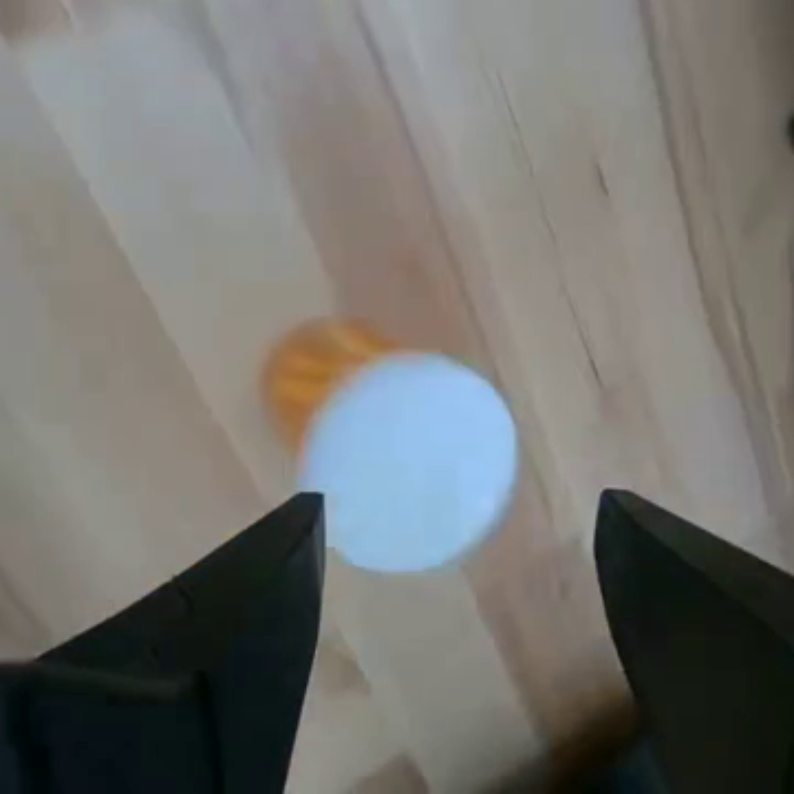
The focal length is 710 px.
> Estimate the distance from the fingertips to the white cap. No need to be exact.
4 cm.
